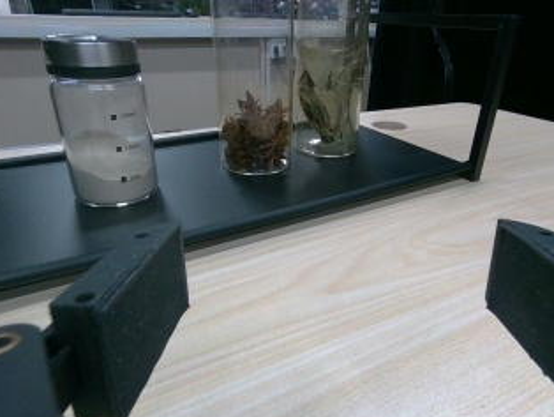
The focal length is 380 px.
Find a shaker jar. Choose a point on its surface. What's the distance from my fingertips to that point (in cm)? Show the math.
Where the fingertips would meet: pixel (339, 237), depth ~ 11.4 cm
Shaker jar: pixel (92, 60), depth ~ 22.7 cm
Forward = object depth - fingertip depth = 22.7 - 11.4 = 11.3 cm
Right of the fingertips ~ -13.7 cm
Down from the fingertips ~ -9.8 cm
Total distance = sqrt(forward**2 + right**2 + down**2) = sqrt(11.3**2 + (-13.7)**2 + (-9.8)**2) = 20.3 cm
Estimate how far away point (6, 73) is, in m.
1.259
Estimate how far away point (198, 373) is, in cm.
15.7
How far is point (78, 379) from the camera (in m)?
0.066
